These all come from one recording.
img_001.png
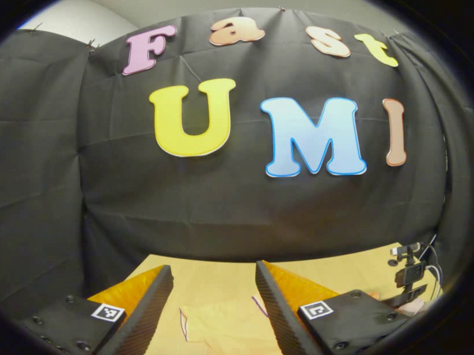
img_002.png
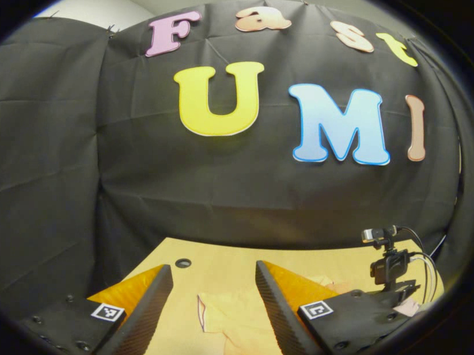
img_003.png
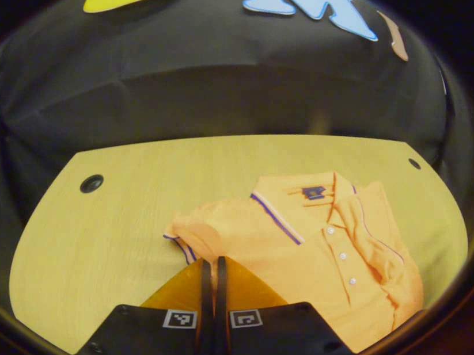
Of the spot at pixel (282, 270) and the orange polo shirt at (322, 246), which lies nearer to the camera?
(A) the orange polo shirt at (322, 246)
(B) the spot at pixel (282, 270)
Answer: B
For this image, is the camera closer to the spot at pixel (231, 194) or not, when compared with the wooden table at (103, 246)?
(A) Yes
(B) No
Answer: B
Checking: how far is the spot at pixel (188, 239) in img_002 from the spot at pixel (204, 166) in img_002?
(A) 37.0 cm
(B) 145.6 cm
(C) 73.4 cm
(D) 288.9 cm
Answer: A
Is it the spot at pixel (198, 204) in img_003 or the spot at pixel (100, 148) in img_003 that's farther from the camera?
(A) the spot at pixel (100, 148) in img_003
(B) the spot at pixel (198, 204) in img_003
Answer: A
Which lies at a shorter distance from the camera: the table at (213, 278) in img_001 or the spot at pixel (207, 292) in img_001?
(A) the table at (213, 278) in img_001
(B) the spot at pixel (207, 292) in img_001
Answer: B
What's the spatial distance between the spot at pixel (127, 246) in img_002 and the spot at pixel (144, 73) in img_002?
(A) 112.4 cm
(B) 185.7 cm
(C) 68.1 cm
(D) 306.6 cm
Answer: A
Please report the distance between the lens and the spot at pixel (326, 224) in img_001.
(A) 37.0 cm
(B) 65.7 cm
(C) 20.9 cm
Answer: B
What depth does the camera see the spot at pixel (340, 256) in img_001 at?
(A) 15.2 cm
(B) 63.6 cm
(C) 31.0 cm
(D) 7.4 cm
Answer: B
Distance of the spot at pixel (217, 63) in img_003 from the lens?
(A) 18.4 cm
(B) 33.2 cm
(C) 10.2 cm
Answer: B
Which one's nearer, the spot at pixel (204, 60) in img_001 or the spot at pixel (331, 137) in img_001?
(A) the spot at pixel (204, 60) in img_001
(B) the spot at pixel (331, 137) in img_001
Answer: B
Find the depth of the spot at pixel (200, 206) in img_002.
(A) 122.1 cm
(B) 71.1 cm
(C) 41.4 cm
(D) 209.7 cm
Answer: B
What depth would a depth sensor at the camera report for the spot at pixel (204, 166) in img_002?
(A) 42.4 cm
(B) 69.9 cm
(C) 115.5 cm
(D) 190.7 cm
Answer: B
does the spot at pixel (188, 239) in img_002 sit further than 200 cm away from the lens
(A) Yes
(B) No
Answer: B
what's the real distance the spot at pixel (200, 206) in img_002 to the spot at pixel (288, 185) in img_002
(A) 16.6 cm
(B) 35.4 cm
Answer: B
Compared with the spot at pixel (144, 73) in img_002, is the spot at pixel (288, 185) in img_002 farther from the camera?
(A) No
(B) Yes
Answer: A
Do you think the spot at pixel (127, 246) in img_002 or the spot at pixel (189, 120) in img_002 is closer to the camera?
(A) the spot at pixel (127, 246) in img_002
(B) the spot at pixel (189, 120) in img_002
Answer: B
